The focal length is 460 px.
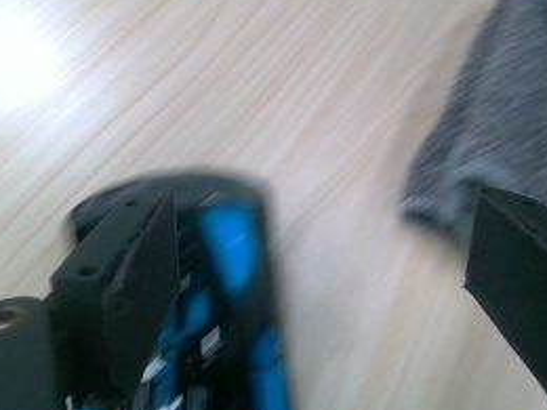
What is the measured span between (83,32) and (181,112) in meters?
0.08

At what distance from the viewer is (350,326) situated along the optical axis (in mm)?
165

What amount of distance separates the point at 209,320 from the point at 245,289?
0.01 metres

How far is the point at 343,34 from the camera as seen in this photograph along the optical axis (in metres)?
0.24

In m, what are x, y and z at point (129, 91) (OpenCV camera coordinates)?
(-0.070, -0.056, 0.222)

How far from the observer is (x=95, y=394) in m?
0.07

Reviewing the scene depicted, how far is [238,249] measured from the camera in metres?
0.15

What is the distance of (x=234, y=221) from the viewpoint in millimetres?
153

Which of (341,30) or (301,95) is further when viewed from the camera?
(341,30)

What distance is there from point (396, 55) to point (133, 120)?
0.438 ft

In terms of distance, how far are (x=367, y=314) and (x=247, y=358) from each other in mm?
53

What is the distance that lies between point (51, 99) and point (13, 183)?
1.89 inches

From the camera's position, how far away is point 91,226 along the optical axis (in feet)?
0.47

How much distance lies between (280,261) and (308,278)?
0.01 meters

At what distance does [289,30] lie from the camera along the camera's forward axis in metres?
0.24

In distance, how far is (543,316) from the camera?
7.7 centimetres

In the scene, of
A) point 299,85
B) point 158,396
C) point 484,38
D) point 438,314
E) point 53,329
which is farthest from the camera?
point 299,85

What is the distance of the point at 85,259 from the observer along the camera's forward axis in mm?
74

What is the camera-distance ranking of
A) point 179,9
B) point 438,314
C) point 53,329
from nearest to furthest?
point 53,329 < point 438,314 < point 179,9

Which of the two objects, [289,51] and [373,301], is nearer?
[373,301]

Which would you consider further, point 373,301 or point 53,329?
point 373,301

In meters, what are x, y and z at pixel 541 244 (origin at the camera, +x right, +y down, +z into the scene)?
(0.045, 0.007, 0.077)

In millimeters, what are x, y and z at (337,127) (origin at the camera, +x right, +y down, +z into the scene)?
(29, -36, 208)
